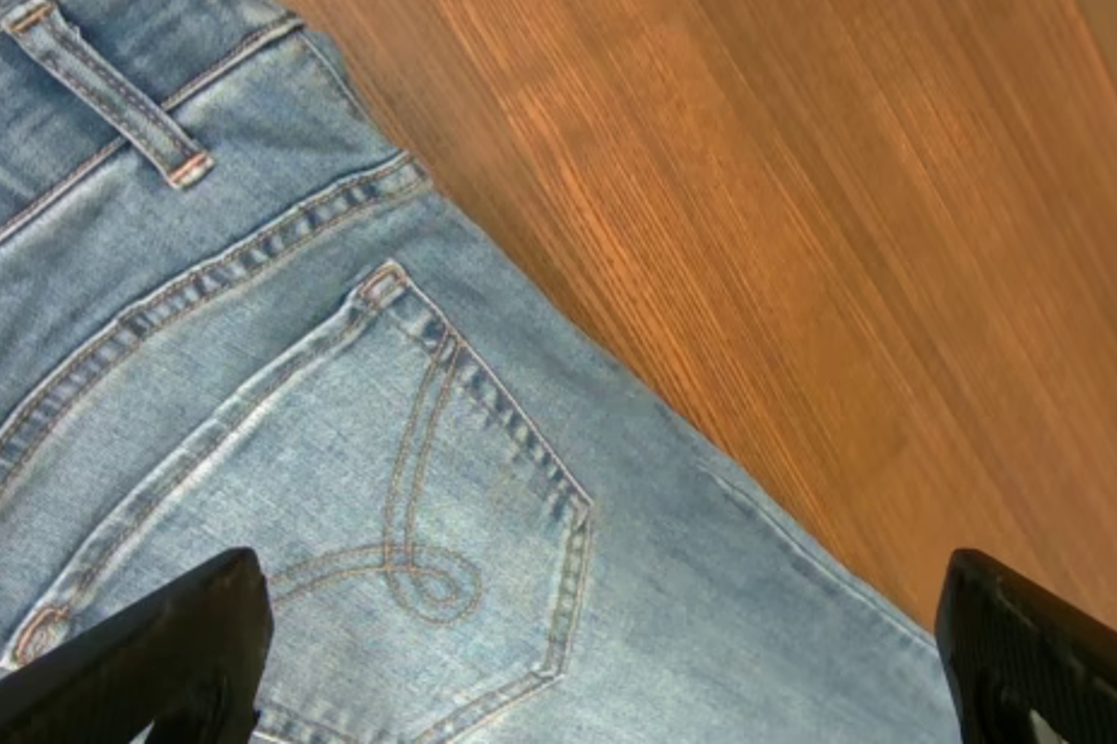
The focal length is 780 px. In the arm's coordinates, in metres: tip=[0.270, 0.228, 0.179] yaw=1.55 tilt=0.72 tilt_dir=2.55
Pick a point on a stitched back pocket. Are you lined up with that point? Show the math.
Stitched back pocket: pixel (371, 465)
Going straight down, the gripper lands at: (366, 472)
Error right in the picture ≈ 0.002 m
Error up in the picture ≈ 0.002 m
Picture right, in the arm's axes = (cos(yaw), sin(yaw)) = (cos(1.55), sin(1.55)) = (0.021, 1.000)
Picture up, in the arm's axes = (-sin(yaw), cos(yaw)) = (-1.000, 0.021)
Move = error right * picture right + error up * picture up = 0.002 * (0.021, 1.000) + 0.002 * (-1.000, 0.021) = (-0.002, 0.002) m
New position = tip + move = (0.270, 0.228) + (-0.002, 0.002) = (0.268, 0.230) m
Distance to move = sqrt((-0.002)^2 + 0.002^2) = 0.003 m
Lined up (within 0.02 m)? 0.003 < 0.02, so yes
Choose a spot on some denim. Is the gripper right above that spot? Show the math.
Denim: pixel (201, 347)
Going straight down, the gripper lands at: (366, 472)
Error right in the picture ≈ -0.054 m
Error up in the picture ≈ 0.041 m
Picture right, in the arm's axes = (cos(yaw), sin(yaw)) = (cos(1.55), sin(1.55)) = (0.021, 1.000)
Picture up, in the arm's axes = (-sin(yaw), cos(yaw)) = (-1.000, 0.021)
Move = error right * picture right + error up * picture up = -0.054 * (0.021, 1.000) + 0.041 * (-1.000, 0.021) = (-0.042, -0.053) m
New position = tip + move = (0.270, 0.228) + (-0.042, -0.053) = (0.228, 0.175) m
Distance to move = sqrt((-0.042)^2 + (-0.053)^2) = 0.068 m
Lined up (within 0.02 m)? 0.068 >= 0.02, so no
